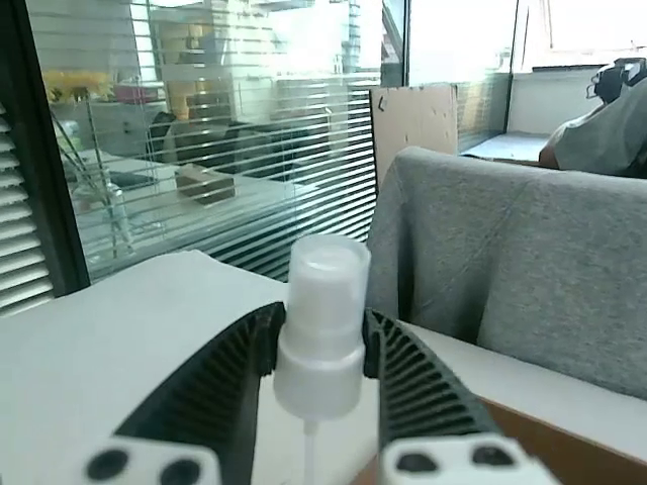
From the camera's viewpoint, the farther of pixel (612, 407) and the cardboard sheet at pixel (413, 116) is the cardboard sheet at pixel (413, 116).
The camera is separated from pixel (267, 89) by 1062 mm.
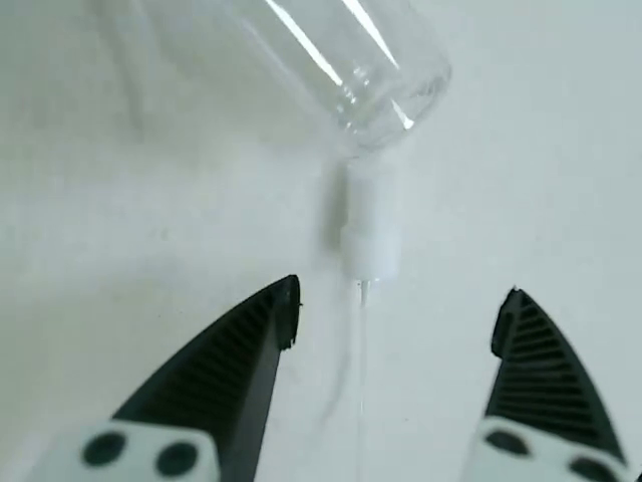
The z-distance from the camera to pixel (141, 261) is 159 mm.
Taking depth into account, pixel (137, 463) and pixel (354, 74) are 131 mm apart.
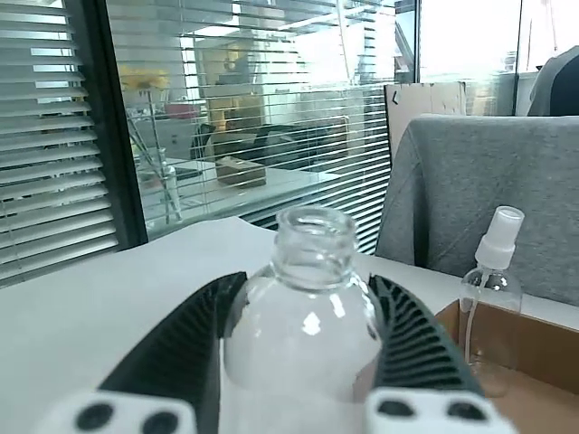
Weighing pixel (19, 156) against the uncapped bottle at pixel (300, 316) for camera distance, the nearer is the uncapped bottle at pixel (300, 316).
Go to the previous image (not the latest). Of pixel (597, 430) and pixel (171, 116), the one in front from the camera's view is pixel (597, 430).
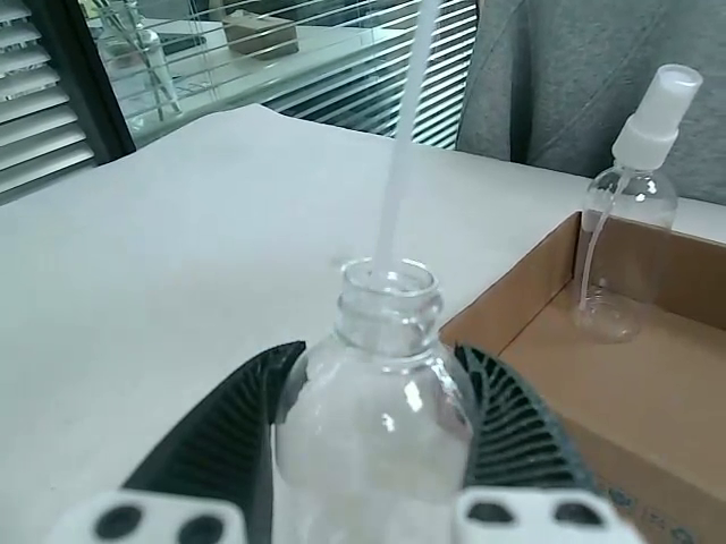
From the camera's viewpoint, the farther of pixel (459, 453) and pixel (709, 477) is pixel (709, 477).
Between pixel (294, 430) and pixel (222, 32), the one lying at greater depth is pixel (222, 32).
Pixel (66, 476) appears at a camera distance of 259 mm.
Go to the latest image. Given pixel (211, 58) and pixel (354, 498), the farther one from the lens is pixel (211, 58).
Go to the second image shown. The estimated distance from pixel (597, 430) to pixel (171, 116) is 138 mm.
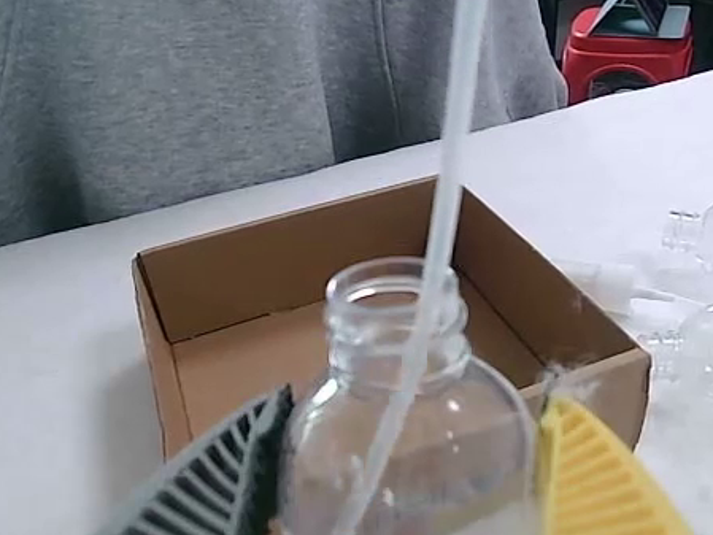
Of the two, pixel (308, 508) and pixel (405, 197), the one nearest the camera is pixel (308, 508).
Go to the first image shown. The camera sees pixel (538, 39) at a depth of 2183 mm.
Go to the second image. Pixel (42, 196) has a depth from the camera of 143 mm.
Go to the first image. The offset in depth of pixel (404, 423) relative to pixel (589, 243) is -343 mm.
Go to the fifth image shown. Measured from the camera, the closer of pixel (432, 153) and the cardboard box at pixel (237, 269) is the cardboard box at pixel (237, 269).
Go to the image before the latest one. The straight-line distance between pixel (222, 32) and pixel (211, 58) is 48 mm.
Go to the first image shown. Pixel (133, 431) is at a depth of 81 mm.
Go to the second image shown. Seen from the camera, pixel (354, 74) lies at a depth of 155 mm.
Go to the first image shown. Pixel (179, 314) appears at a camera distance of 609 mm.
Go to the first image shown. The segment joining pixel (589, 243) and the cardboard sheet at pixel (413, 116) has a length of 1090 mm.
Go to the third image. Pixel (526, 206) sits 453 mm from the camera.
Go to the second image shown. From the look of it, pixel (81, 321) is 161 mm from the camera.
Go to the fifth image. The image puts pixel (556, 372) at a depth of 289 mm.
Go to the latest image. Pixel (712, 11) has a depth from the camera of 1362 mm.
